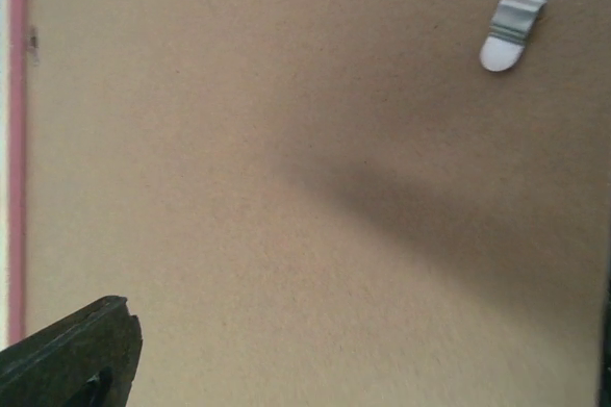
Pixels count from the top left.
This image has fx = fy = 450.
gripper has to go left to reach the small metal clip? Reply YES or NO. Answer: NO
What's the left-right separation from the fingertips to the brown backing near [331, 196]? Tell me briefly. Answer: 0.007 meters to the left, approximately.
How far in front of the end effector tip, along its axis, is the small metal clip? Tell me briefly. Answer: About 0.045 meters along the axis.
